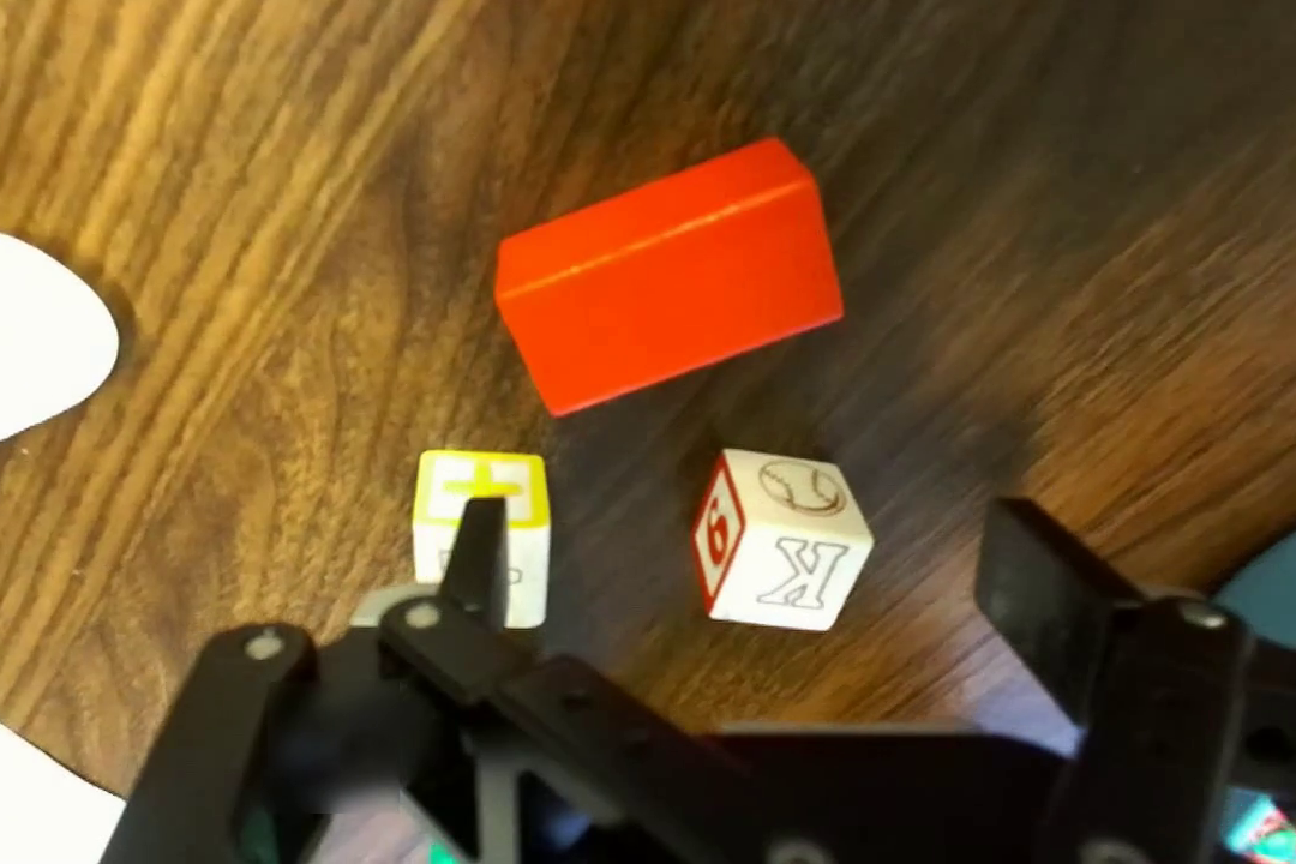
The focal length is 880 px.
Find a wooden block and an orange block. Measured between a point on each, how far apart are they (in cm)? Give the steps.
Wooden block: at (780, 532), depth ~ 19.0 cm
Orange block: at (679, 274), depth ~ 15.9 cm
Difference across the image ~ 5.6 cm
Depth difference = 19.0 - 15.9 = 3.1 cm
Straight-line distance = sqrt(difference across the image**2 + depth difference**2) = sqrt(5.6**2 + 3.1**2) = 6.4 cm
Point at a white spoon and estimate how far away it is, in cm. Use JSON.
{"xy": [12, 328], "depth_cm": 17.8}
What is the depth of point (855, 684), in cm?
26.8
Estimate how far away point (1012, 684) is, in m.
0.272
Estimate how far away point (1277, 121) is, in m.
0.179
